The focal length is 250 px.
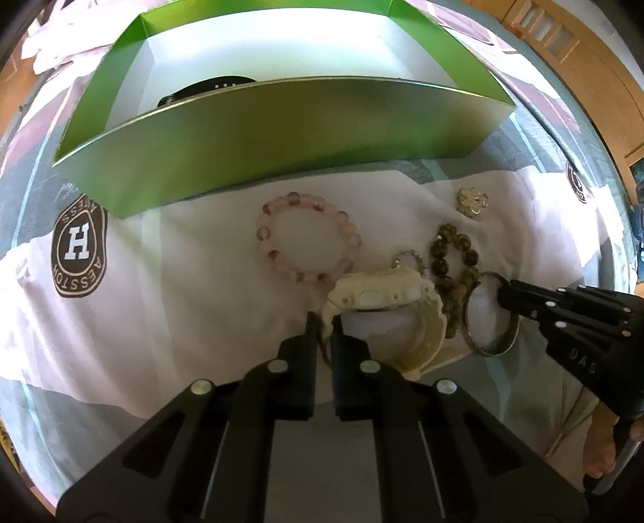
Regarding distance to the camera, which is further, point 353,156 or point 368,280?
point 353,156

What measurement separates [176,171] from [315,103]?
77mm

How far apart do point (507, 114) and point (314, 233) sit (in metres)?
0.16

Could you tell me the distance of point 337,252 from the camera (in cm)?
13.7

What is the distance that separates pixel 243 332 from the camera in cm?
12.0

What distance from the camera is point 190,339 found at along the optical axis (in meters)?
0.11

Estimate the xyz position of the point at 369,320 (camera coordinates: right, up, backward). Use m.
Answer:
(0.026, -0.035, -0.130)

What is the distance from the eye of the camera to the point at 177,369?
0.11 metres

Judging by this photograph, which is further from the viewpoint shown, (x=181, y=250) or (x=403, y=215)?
(x=403, y=215)

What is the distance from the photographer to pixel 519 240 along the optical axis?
163 mm

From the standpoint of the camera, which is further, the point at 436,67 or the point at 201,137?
the point at 436,67

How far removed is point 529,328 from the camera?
0.14m

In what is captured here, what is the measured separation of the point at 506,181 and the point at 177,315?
279 mm

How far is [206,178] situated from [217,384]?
11.2cm

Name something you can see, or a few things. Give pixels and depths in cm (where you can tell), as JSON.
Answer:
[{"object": "open green cardboard box", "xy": [282, 129], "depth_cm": 10.4}, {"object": "pink bead bracelet", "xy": [308, 241]}, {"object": "pale bedsheet", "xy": [161, 306], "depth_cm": 11.5}, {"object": "cream plastic watch", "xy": [382, 294], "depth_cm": 10.2}, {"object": "brown wooden bead bracelet", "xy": [455, 258]}]

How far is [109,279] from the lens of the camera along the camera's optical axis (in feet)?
0.37

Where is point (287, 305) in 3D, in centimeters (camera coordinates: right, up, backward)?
(-1.8, -2.6, -12.7)

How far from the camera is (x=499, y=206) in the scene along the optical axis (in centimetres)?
16.7
